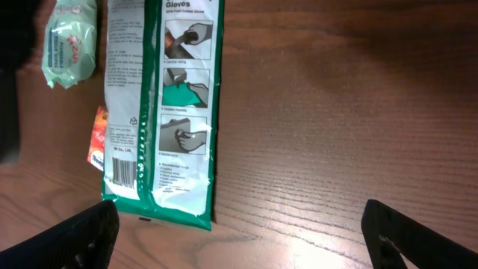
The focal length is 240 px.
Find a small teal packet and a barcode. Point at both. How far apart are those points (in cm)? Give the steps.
Small teal packet: at (70, 30), depth ≈ 30.3 cm
Barcode: at (123, 167), depth ≈ 26.6 cm
Offset in the image plane ≈ 18.8 cm
Depth offset = 30.3 - 26.6 = 3.7 cm
Total distance = √(offset in the image plane² + depth offset²) = √(18.8² + 3.7²) = 19.2 cm
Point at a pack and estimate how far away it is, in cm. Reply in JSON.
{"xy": [165, 33], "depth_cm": 24.4}
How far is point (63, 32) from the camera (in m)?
0.304
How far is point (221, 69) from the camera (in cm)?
24.0
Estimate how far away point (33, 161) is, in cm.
41.8
